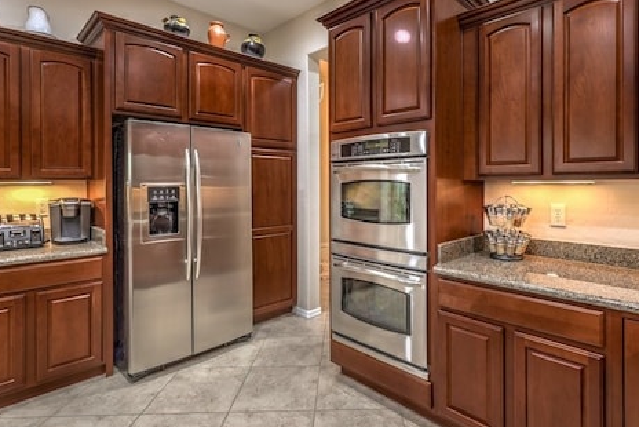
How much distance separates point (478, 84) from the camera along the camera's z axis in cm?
196

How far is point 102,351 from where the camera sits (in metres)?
2.73

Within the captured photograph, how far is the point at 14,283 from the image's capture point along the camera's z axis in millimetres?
2394

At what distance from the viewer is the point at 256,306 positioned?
3.51 meters

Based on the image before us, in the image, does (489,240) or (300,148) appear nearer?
(489,240)

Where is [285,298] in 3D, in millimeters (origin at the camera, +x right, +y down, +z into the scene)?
(-311, 824, 3747)

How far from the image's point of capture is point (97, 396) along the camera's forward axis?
8.39ft

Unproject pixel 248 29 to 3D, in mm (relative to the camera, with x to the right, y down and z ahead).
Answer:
(-770, -2058, 3940)

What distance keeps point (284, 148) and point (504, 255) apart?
2299 millimetres

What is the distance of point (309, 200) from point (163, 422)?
2.06m

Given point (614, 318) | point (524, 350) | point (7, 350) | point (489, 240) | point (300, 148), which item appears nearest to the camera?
point (614, 318)

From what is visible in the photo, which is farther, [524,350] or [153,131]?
[153,131]

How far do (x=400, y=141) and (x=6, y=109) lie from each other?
2.50 m

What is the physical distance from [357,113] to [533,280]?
137cm

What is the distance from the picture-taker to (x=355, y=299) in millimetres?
2383

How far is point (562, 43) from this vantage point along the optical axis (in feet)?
5.25

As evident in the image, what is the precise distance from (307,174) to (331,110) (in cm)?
123

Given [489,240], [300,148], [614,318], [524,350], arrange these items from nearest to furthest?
[614,318] < [524,350] < [489,240] < [300,148]

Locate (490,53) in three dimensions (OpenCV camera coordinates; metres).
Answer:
(0.97, -0.90, 1.87)

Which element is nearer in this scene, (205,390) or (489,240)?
(489,240)

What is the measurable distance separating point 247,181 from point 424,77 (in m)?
1.79

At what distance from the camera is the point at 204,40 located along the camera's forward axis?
3.68 meters

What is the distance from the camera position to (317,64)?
3.61 m
